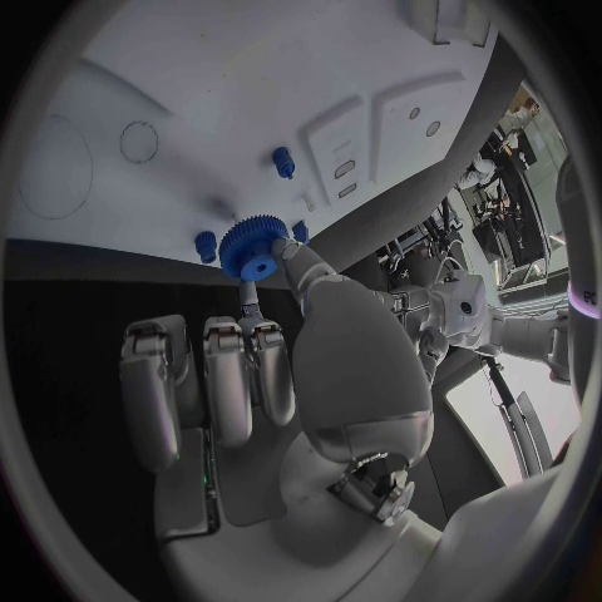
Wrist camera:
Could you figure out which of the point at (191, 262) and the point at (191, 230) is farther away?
point at (191, 262)
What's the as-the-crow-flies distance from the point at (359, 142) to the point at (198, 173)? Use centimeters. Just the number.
12.9
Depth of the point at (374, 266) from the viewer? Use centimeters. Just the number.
125.2
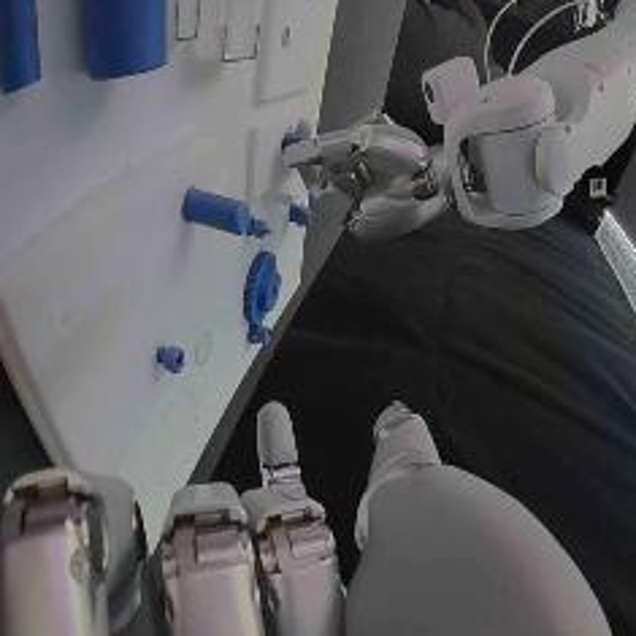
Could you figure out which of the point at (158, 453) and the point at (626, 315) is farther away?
point at (626, 315)
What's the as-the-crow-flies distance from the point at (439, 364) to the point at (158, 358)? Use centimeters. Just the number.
95.5
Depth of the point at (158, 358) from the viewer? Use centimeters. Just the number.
21.0
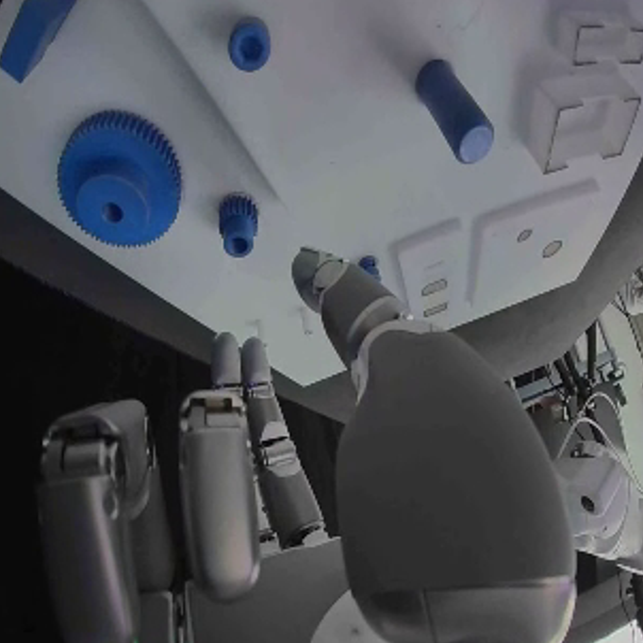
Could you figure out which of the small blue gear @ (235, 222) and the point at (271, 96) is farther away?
small blue gear @ (235, 222)
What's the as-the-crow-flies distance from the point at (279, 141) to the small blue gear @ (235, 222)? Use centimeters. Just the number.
4.3
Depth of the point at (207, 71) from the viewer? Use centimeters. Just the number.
8.3
